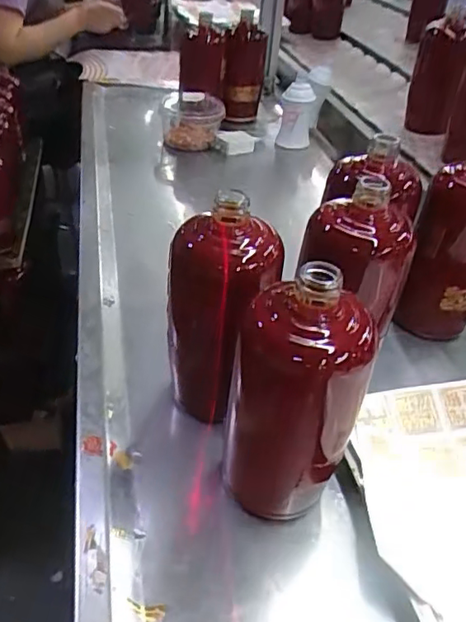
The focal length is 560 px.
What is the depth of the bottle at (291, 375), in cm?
36.8
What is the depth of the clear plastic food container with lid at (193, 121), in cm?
97.2
